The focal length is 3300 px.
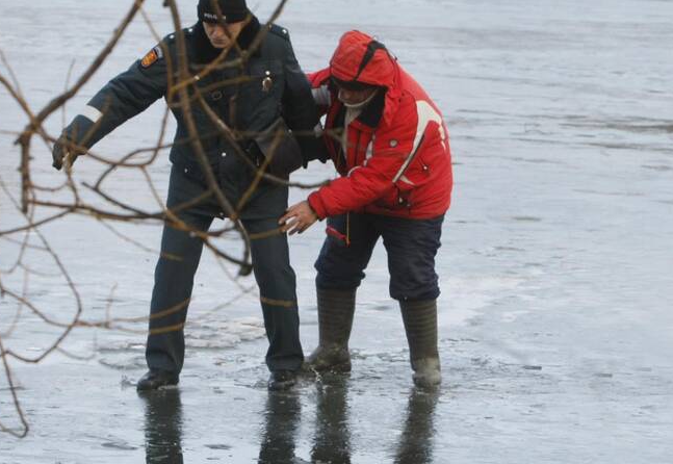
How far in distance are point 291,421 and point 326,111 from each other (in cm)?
139

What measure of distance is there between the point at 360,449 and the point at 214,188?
22.8 ft

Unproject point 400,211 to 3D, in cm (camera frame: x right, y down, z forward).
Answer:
(26, -8, 1329)

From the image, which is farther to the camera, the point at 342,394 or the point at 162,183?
the point at 162,183

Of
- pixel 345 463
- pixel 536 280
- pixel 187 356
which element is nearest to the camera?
pixel 345 463

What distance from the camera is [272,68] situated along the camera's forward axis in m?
12.7

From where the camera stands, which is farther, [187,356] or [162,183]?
[162,183]

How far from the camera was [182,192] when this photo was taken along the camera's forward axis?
1301 centimetres

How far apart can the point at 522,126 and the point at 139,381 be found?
50.4 ft

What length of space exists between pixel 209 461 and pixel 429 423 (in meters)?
1.34

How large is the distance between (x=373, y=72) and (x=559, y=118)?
1725 centimetres

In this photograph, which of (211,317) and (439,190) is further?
(211,317)

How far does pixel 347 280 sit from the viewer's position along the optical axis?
14055 millimetres

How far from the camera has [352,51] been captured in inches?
489

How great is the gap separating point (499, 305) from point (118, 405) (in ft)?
13.1

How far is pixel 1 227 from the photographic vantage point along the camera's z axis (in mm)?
19087

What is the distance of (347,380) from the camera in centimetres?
1391

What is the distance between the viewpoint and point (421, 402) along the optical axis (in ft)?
43.5

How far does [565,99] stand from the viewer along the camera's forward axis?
31994mm

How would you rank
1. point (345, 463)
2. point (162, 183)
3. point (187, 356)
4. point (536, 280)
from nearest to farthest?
point (345, 463)
point (187, 356)
point (536, 280)
point (162, 183)

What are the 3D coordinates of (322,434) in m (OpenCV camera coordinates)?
(-0.05, 0.76, 12.38)

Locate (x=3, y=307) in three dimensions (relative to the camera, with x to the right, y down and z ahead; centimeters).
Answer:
(-161, 37, 1595)

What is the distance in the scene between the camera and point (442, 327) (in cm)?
1561
